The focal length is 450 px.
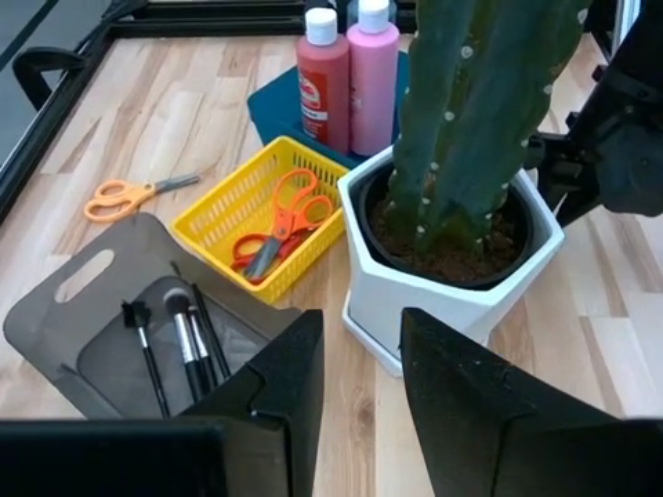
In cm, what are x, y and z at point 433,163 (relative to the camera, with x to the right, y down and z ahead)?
(5.0, -4.2, 22.2)

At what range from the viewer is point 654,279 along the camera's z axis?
0.412m

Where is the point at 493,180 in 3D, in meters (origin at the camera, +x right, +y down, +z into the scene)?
(0.082, -0.035, 0.228)

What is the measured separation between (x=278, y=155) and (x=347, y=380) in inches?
9.16

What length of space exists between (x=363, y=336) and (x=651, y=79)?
27.4 centimetres

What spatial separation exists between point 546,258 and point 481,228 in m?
0.048

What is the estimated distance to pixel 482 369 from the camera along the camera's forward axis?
7.3 centimetres

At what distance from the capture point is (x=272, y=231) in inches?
17.05

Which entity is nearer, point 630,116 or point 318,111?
point 630,116

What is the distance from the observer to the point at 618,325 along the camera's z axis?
387 mm

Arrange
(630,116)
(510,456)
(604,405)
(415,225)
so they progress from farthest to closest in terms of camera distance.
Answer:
(604,405) → (630,116) → (415,225) → (510,456)

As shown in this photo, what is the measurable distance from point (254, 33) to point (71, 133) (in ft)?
1.006

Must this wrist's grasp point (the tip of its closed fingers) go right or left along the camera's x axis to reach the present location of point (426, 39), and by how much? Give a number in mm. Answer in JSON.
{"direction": "right", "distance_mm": 32}

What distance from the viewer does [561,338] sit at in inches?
15.02

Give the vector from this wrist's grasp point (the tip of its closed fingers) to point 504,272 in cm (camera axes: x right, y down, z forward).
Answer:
(9.2, -0.6, 15.3)

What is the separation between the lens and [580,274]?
0.418 meters

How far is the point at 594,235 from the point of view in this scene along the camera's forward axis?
1.458ft

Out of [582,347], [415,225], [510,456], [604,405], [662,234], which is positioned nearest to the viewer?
[510,456]

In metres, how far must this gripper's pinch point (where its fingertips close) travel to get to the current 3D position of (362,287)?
0.183

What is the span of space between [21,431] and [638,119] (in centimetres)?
38.8

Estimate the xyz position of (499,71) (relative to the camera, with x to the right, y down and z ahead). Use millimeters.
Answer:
(66, -70, 177)

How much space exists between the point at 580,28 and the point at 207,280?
12.86 inches

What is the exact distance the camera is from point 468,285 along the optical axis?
0.851ft

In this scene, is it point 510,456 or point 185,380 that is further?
point 185,380

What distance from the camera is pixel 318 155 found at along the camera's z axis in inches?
17.31

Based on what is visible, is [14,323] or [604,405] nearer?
[14,323]

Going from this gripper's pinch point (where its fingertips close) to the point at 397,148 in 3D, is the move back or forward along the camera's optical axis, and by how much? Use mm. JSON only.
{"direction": "forward", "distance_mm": 149}
